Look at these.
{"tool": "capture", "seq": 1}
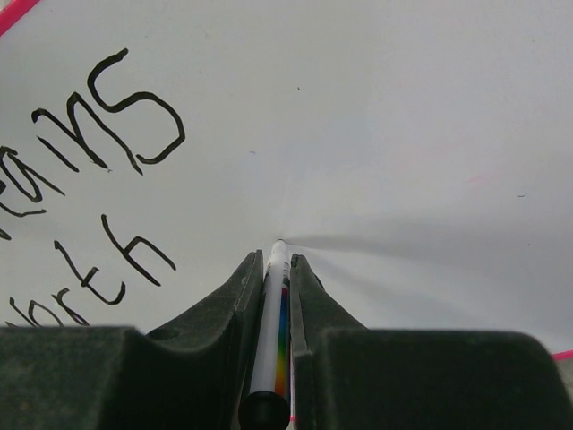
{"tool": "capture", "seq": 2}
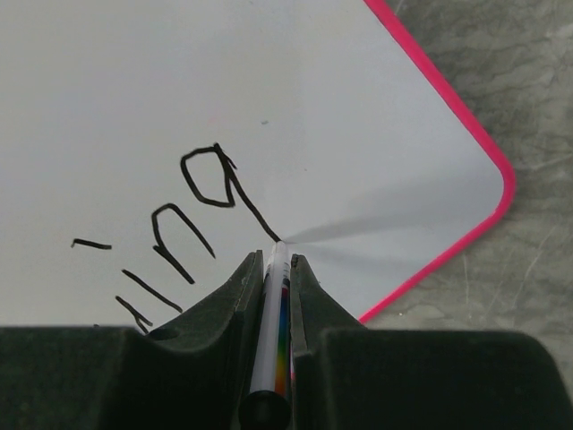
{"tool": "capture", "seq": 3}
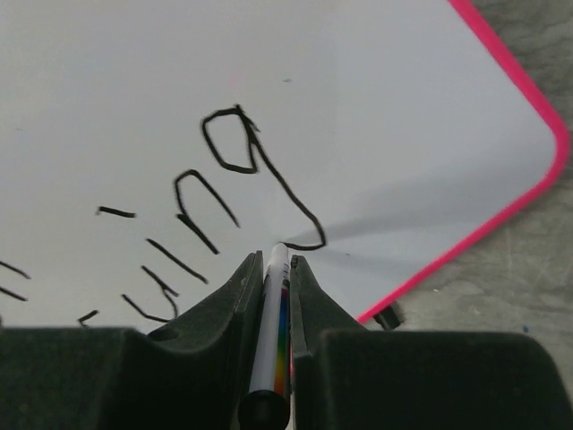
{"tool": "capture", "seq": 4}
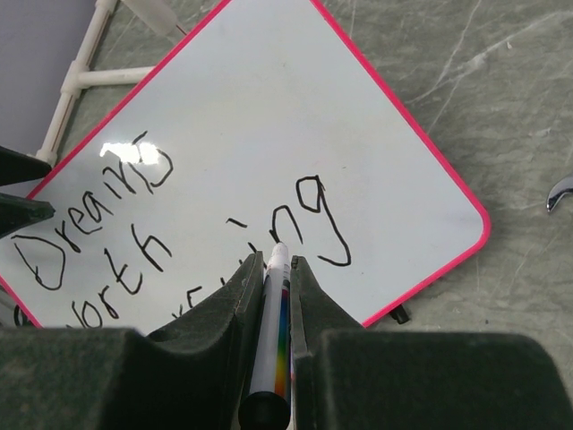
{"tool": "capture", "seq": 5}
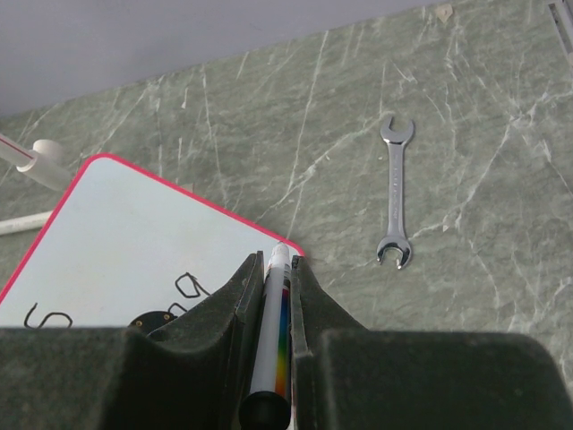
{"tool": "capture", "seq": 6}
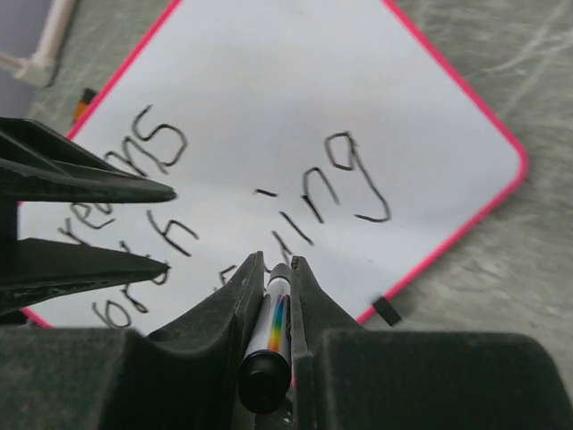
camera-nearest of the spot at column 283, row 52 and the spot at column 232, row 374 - the spot at column 232, row 374
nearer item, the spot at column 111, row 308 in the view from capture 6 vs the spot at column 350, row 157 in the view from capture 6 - the spot at column 350, row 157 in the view from capture 6
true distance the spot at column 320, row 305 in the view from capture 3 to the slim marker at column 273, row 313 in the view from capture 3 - 0.7 in
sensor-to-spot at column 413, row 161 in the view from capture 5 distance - 21.1 in
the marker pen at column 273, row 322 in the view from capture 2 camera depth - 4.1 in
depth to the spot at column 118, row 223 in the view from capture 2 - 8.2 in
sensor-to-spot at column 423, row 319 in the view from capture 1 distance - 9.0 in
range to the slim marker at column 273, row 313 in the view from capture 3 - 4.3 in
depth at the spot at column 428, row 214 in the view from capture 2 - 7.5 in
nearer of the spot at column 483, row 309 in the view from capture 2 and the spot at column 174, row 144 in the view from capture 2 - the spot at column 174, row 144 in the view from capture 2
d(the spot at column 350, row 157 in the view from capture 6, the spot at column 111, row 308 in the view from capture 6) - 10.3 in
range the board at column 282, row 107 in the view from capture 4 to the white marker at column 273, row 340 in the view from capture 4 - 10.9 in
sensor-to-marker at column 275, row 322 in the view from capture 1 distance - 3.9 in
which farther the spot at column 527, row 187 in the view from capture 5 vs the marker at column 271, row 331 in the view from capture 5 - the spot at column 527, row 187 in the view from capture 5
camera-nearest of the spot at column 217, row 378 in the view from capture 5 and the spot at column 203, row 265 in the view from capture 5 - the spot at column 217, row 378 in the view from capture 5
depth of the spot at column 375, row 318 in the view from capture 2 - 9.7 in
